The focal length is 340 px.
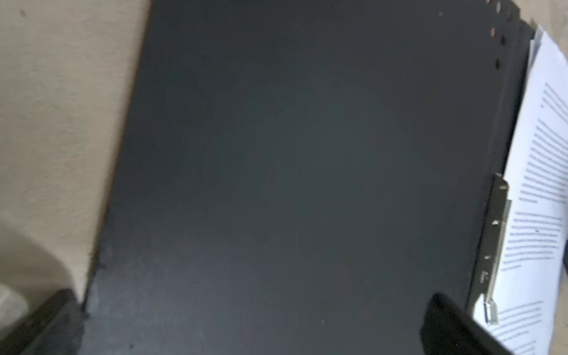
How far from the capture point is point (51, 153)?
0.083m

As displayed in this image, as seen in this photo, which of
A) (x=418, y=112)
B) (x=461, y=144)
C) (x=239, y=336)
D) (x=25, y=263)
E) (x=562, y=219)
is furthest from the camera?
(x=562, y=219)

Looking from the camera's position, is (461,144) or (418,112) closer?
(418,112)

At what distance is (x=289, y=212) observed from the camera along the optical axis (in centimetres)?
13.8

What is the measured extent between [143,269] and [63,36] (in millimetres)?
66

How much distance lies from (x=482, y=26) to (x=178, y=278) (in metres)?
0.214

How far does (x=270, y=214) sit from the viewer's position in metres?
0.133

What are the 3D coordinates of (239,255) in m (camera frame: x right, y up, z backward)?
(-0.017, -0.025, -0.128)

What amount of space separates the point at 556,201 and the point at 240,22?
388 millimetres

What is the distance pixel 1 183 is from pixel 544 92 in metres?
0.356

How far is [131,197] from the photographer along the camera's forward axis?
0.098 m

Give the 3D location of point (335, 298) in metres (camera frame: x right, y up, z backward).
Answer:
(0.023, -0.051, -0.169)

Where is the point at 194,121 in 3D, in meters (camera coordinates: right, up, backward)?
(-0.028, 0.017, -0.104)

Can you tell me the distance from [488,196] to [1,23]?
0.285 meters

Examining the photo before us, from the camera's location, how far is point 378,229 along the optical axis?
0.178 meters

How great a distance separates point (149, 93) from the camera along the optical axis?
9.3cm

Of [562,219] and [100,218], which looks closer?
[100,218]

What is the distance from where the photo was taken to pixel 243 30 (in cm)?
10.7

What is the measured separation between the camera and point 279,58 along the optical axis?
4.67 inches

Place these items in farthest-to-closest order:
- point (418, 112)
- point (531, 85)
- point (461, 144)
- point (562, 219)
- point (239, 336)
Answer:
point (562, 219) → point (531, 85) → point (461, 144) → point (418, 112) → point (239, 336)

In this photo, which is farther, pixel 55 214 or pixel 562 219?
pixel 562 219

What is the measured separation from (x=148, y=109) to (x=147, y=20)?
2.3 centimetres

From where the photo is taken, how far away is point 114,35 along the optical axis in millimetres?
85
